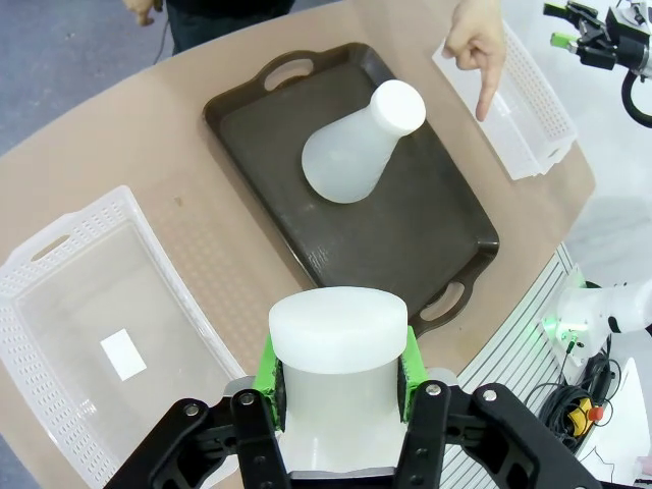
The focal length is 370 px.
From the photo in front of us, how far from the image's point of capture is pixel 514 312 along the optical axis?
2.449 ft

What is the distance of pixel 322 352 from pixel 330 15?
579mm

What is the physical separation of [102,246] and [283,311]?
0.33 metres

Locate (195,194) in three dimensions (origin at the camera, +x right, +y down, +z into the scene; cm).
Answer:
(-15.3, -6.4, 41.1)

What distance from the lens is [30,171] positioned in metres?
0.34

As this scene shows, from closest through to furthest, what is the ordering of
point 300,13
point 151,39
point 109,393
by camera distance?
point 109,393, point 300,13, point 151,39

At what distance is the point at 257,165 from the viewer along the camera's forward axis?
0.44 meters

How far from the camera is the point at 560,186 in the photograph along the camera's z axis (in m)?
0.66

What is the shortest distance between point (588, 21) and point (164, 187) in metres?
0.66

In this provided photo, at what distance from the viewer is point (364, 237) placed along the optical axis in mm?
474

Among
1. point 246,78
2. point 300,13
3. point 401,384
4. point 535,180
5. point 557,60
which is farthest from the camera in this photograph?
point 557,60

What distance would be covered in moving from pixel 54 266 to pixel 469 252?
55.6 cm

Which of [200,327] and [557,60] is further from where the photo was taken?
[557,60]

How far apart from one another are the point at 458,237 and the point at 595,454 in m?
0.85

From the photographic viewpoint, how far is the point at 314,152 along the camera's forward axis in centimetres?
42.6

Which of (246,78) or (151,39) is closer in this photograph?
(246,78)

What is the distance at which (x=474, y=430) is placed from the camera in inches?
3.79

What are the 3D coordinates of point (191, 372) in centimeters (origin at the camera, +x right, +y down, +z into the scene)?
(-15.0, 13.8, 37.8)

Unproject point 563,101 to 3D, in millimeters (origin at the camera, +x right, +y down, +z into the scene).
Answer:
(972, -600, 1196)

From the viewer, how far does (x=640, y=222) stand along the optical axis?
114.6 cm

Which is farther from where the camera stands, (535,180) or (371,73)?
(535,180)

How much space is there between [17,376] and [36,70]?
148.1 centimetres

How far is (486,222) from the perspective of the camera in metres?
0.52
